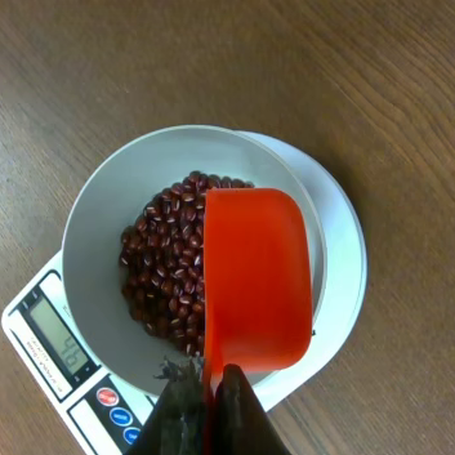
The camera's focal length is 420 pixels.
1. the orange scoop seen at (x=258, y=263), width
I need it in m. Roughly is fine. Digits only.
0.03
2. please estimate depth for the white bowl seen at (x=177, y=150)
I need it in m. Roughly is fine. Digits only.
0.20
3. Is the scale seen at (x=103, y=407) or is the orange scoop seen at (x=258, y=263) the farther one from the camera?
scale
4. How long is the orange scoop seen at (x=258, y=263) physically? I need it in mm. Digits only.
50
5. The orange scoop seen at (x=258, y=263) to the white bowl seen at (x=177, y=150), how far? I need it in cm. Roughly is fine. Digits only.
11
